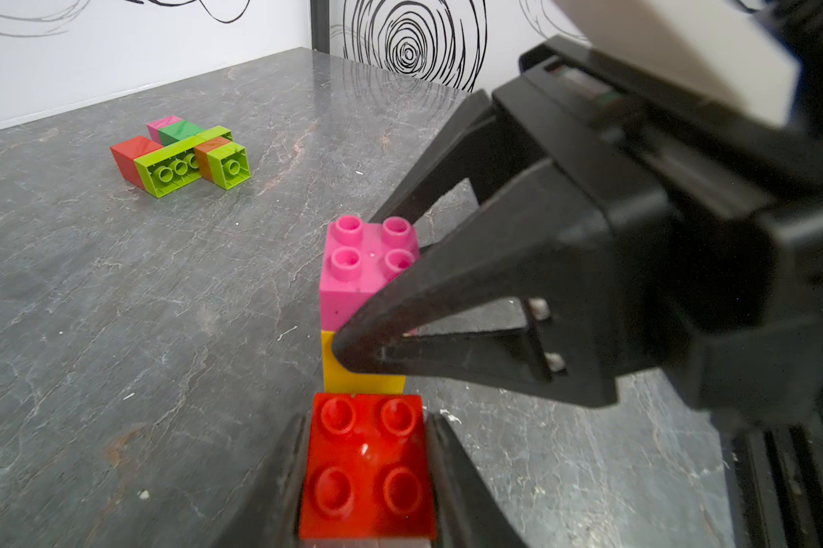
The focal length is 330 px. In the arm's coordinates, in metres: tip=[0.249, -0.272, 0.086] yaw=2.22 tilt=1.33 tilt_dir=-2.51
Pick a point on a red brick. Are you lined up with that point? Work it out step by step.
Red brick: at (365, 448)
Spot straight below the gripper: (367, 442)
Gap right in the picture ≈ -0.002 m
Gap up in the picture ≈ -0.004 m
Picture right, in the arm's axes = (cos(yaw), sin(yaw)) = (cos(2.22), sin(2.22)) = (-0.605, 0.797)
Picture up, in the arm's axes = (-sin(yaw), cos(yaw)) = (-0.797, -0.605)
Move = gap right × picture right + gap up × picture up = -0.002 × (-0.605, 0.797) + (-0.004) × (-0.797, -0.605) = (0.004, 0.001) m
Target = tip + move = (0.249, -0.272) + (0.004, 0.001) = (0.253, -0.271) m
Distance to move = √(0.004² + 0.001²) = 0.004 m
Lined up (within 0.02 m)? 0.004 < 0.02, so yes
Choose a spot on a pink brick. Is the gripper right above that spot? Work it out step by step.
Pink brick: at (365, 263)
Spot straight below the gripper: (367, 442)
Gap right in the picture ≈ -0.003 m
Gap up in the picture ≈ 0.039 m
Picture right, in the arm's axes = (cos(yaw), sin(yaw)) = (cos(2.22), sin(2.22)) = (-0.605, 0.797)
Picture up, in the arm's axes = (-sin(yaw), cos(yaw)) = (-0.797, -0.605)
Move = gap right × picture right + gap up × picture up = -0.003 × (-0.605, 0.797) + 0.039 × (-0.797, -0.605) = (-0.029, -0.026) m
Target = tip + move = (0.249, -0.272) + (-0.029, -0.026) = (0.220, -0.298) m
Distance to move = √((-0.029)² + (-0.026)²) = 0.039 m
Lined up (within 0.02 m)? 0.039 ≥ 0.02, so no
